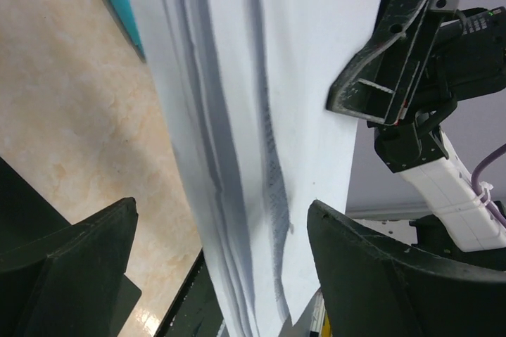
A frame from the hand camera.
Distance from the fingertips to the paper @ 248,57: 71mm.
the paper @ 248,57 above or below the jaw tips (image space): Above.
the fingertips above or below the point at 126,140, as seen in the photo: Below.
